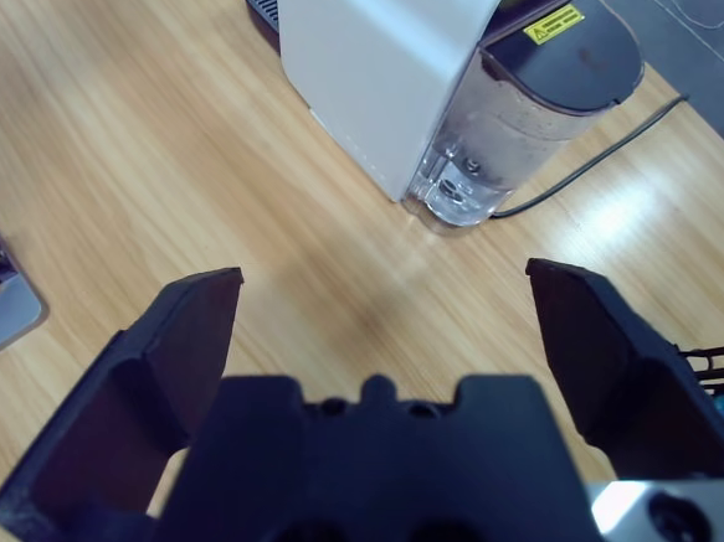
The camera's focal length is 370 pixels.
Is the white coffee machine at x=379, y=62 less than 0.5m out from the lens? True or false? True
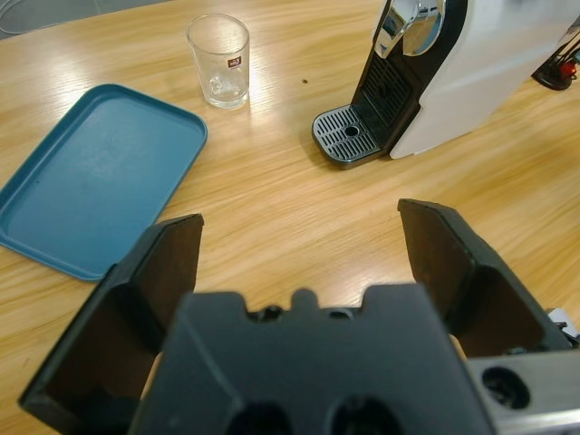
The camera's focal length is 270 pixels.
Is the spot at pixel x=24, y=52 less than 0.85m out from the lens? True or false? True
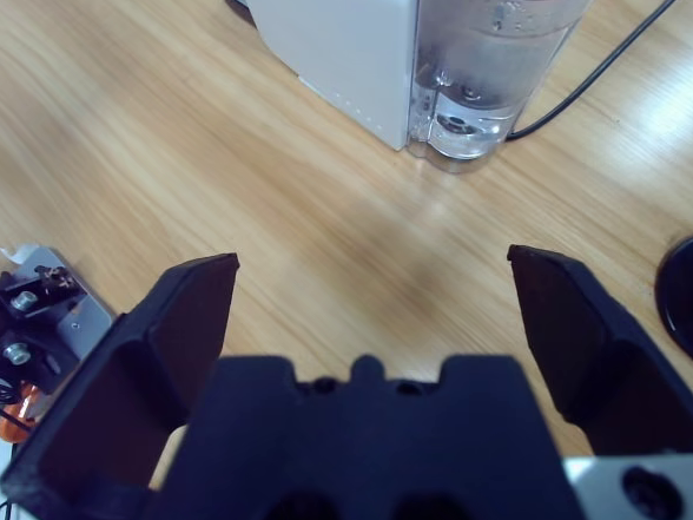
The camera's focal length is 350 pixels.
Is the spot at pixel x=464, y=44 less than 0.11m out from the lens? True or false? False
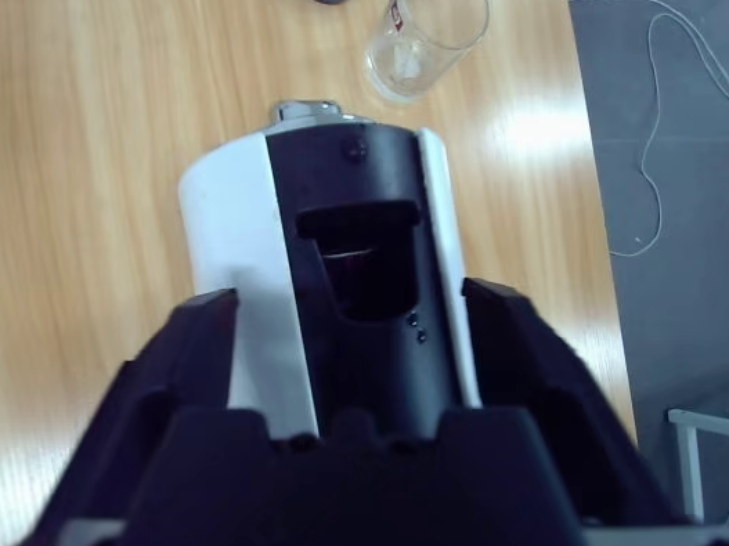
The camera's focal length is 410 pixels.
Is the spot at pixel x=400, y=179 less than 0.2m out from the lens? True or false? True
